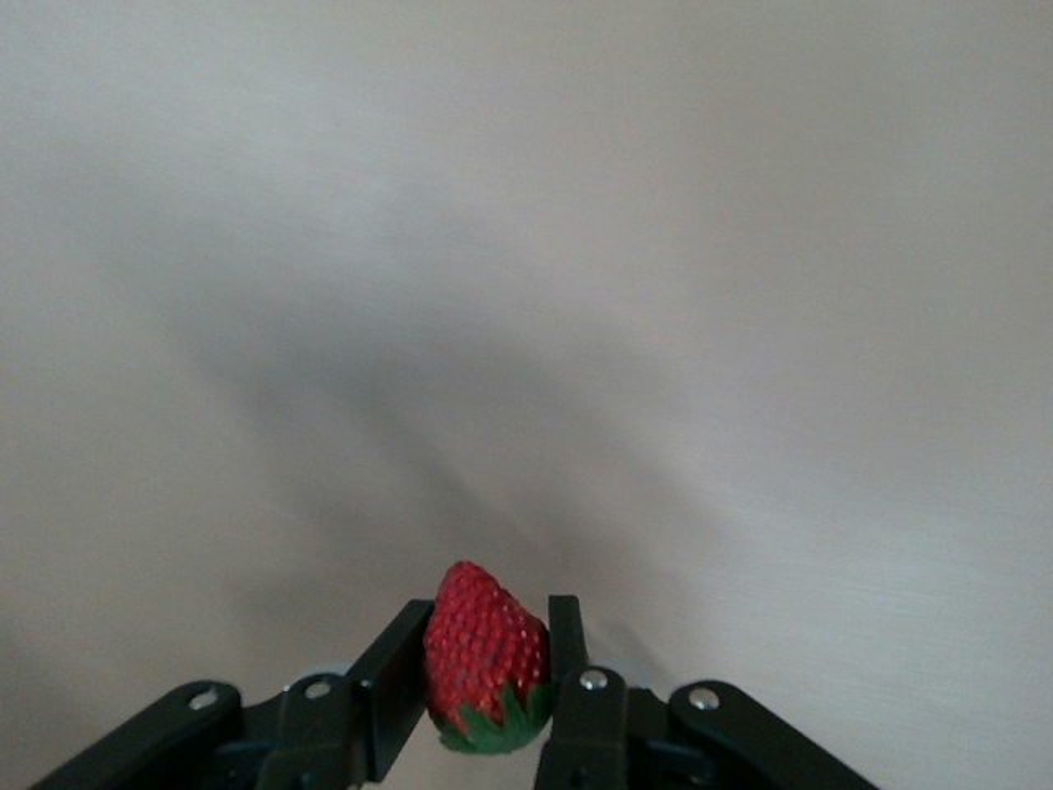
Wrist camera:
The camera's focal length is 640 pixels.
the dark-red strawberry, width
About 27 mm.

What's the distance to the dark-red strawberry from the camera position?
Roughly 128 mm.

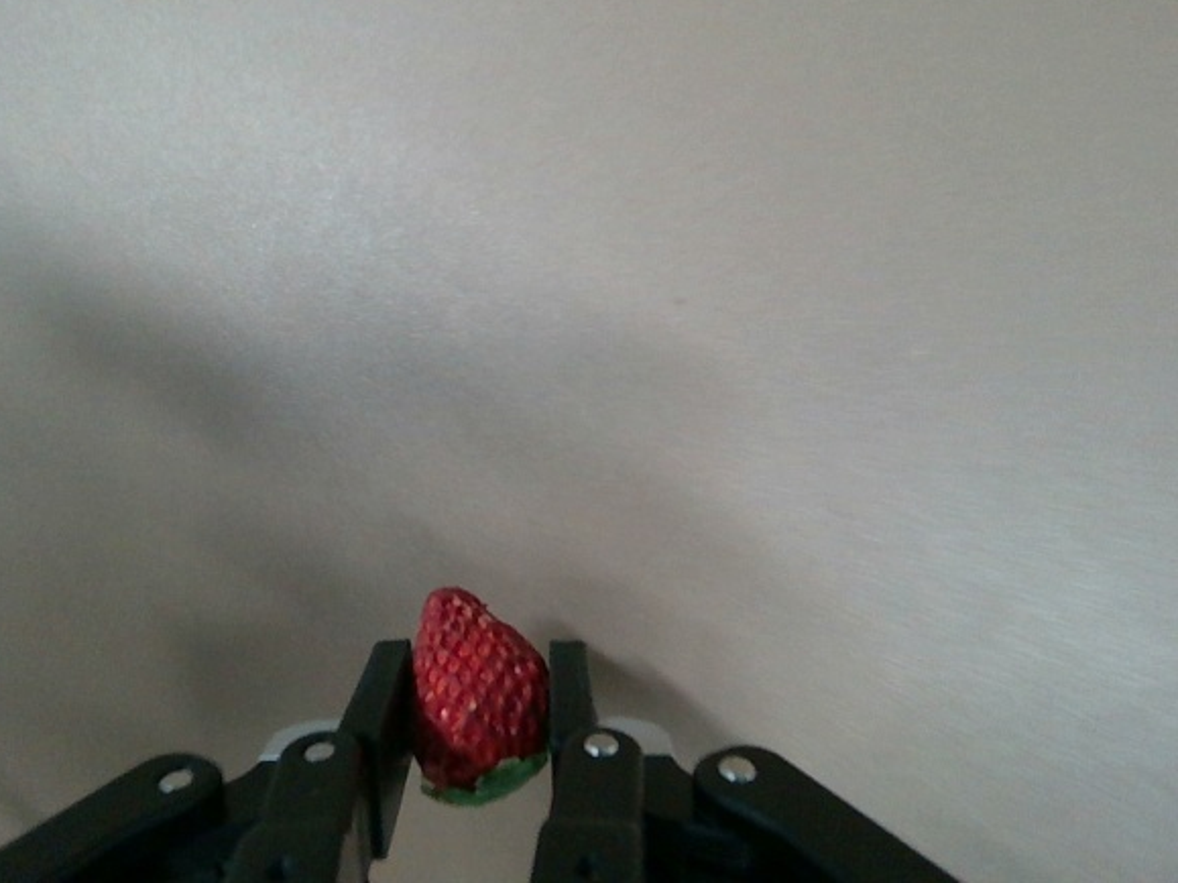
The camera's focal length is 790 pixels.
What's the distance to the dark-red strawberry from the camera position?
Roughly 135 mm.

